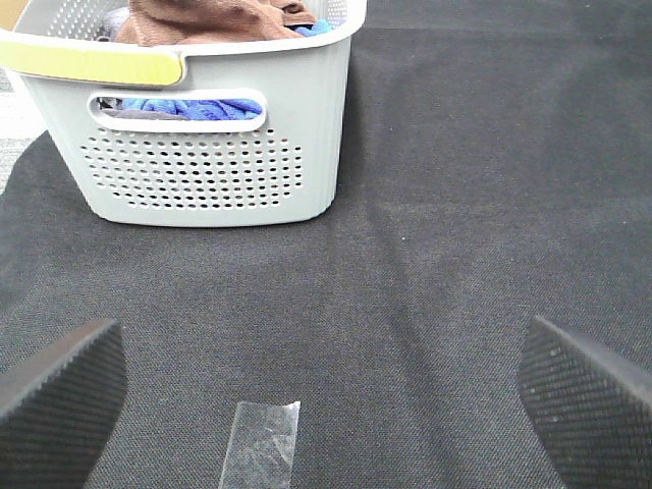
<question>When you look at this picture and think about how far things are from the camera, which would you say is nearer, the brown terry towel at (204,19) or the surface at (448,121)? Tell me briefly.</question>
<answer>The brown terry towel at (204,19), I think.</answer>
<question>Give me the depth of the surface at (179,311). Tell me briefly.</question>
<answer>Somewhere near 41.7 centimeters.</answer>
<question>Please tell me the depth of the surface at (226,299) as seen from the camera. Tell me briefly.</question>
<answer>Maybe 42.5 centimeters.</answer>
<question>The surface at (179,311) is how far from the brown terry towel at (204,19)? Answer in a sentence.</question>
<answer>My estimate is 28.9 centimeters.</answer>
